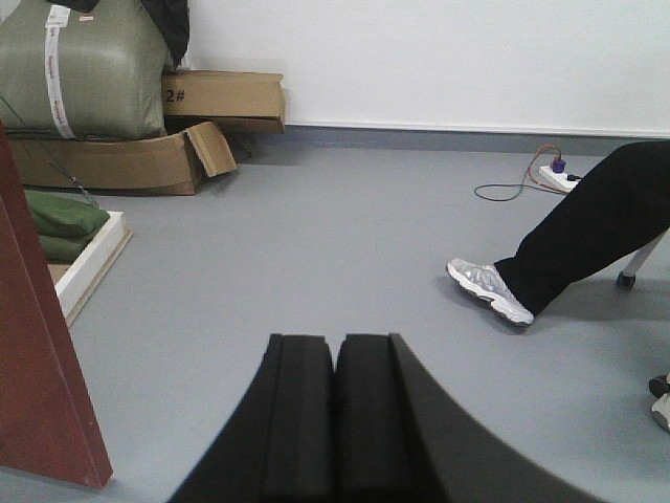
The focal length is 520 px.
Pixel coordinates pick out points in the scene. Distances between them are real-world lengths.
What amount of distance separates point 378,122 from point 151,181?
108.9 centimetres

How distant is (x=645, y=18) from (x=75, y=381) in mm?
2452

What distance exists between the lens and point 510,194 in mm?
2170

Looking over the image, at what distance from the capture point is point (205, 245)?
5.862 ft

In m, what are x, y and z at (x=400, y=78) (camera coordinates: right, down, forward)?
(0.299, -0.715, 2.378)

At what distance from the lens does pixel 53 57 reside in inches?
72.72

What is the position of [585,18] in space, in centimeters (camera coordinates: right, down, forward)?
(105.0, -90.7, 219.5)

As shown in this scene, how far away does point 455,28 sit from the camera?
2.247 metres

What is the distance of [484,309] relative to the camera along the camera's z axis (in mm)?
1534

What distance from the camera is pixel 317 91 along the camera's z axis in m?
2.437

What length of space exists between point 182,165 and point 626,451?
168.3 centimetres

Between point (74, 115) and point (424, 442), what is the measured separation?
207.2 cm

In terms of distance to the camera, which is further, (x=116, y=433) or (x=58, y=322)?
(x=116, y=433)

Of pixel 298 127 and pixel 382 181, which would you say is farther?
pixel 298 127

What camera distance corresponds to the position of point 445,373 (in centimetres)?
131.1

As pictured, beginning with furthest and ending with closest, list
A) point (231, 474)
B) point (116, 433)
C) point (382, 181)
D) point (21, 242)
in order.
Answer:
point (382, 181) → point (116, 433) → point (21, 242) → point (231, 474)

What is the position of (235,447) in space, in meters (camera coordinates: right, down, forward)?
(-0.016, 0.035, 0.085)

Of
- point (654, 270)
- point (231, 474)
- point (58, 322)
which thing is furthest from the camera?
point (654, 270)

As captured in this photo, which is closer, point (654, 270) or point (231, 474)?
point (231, 474)

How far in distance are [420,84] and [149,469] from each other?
75.84 inches

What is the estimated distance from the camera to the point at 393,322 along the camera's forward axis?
1.474m

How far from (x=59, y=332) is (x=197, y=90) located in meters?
1.551

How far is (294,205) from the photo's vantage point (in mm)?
2049
